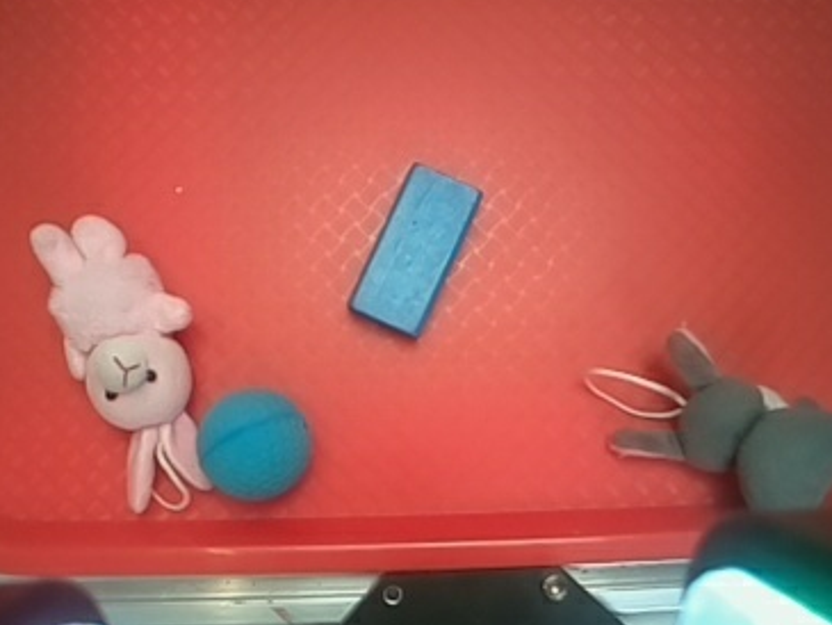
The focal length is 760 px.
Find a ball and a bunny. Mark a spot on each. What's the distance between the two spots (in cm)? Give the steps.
Ball: at (258, 445), depth ≈ 25.0 cm
Bunny: at (124, 345), depth ≈ 25.8 cm
Gap across the image ≈ 5.9 cm
Depth gap = 25.8 - 25.0 = 0.8 cm
Total distance = √(gap across the image² + depth gap²) = √(5.9² + 0.8²) = 6.0 cm
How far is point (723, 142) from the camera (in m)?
0.300
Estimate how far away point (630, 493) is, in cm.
28.7
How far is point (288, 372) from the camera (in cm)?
28.8
